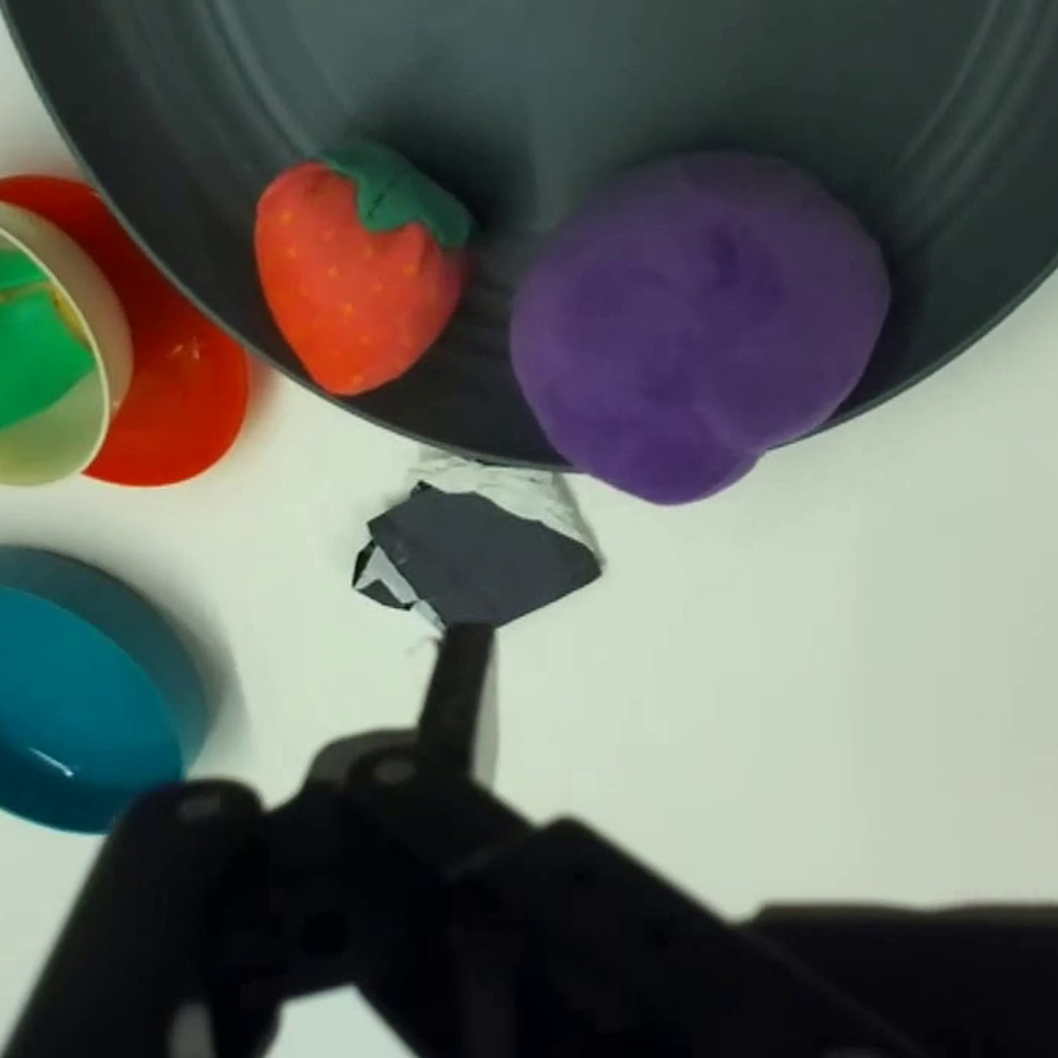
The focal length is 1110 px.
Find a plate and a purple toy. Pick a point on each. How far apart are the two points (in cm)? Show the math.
Plate: at (723, 47), depth: about 25.2 cm
Purple toy: at (695, 313), depth: about 22.1 cm
Offset across the image: about 6.7 cm
Depth offset = 25.2 - 22.1 = 3.1 cm
Total distance = sqrt(offset across the image^2 + depth offset^2) = sqrt(6.7^2 + 3.1^2) = 7.4 cm
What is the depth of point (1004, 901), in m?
0.38
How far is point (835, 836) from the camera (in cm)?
37.7
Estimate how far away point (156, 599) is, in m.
0.38
